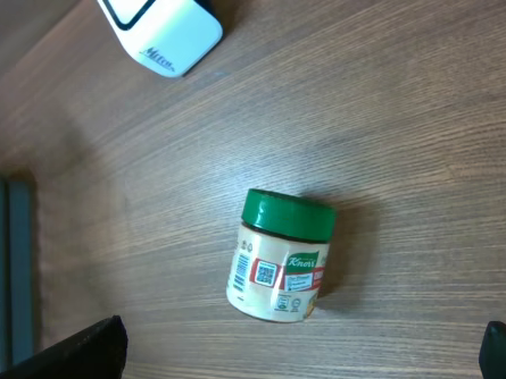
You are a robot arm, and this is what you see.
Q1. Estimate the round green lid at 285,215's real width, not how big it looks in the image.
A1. Roughly 0.026 m.

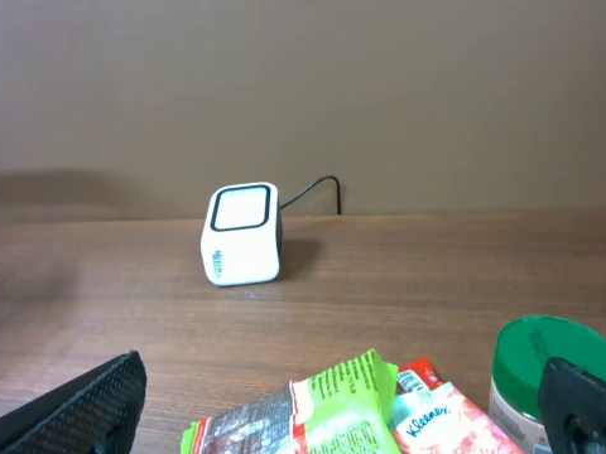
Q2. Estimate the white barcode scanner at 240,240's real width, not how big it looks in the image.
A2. Roughly 0.093 m.

